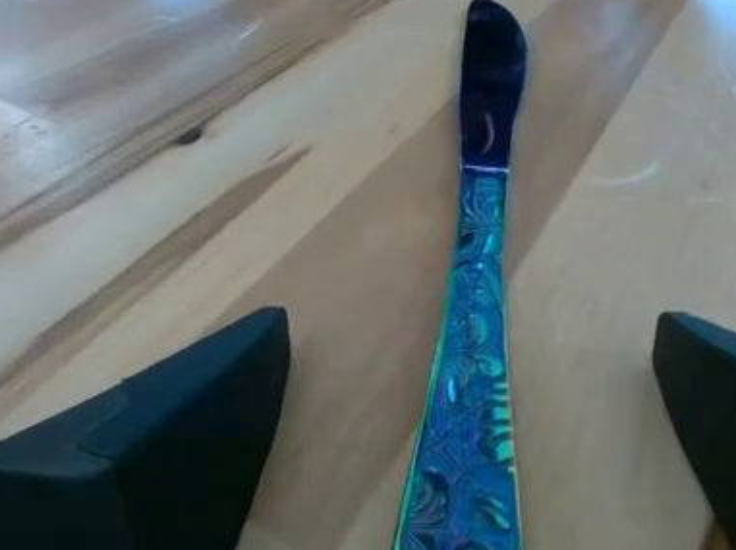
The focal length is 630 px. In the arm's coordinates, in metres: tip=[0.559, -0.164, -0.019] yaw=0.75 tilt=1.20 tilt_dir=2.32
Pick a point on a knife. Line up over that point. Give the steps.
Knife: pixel (472, 298)
Where the gripper would land: (457, 344)
Error right in the picture ≈ 0.003 m
Error up in the picture ≈ 0.009 m
Picture right, in the arm's axes = (cos(yaw), sin(yaw)) = (cos(0.75), sin(0.75)) = (0.732, 0.682)
Picture up, in the arm's axes = (-sin(yaw), cos(yaw)) = (-0.682, 0.732)
Move = error right × picture right + error up × picture up = 0.003 × (0.732, 0.682) + 0.009 × (-0.682, 0.732) = (-0.004, 0.009) m
Goal = tip + move = (0.559, -0.164) + (-0.004, 0.009) = (0.555, -0.155) m
Distance to move = √((-0.004)² + 0.009²) = 0.010 m
Lined up already (within 0.02 m)? 0.010 < 0.02, so yes
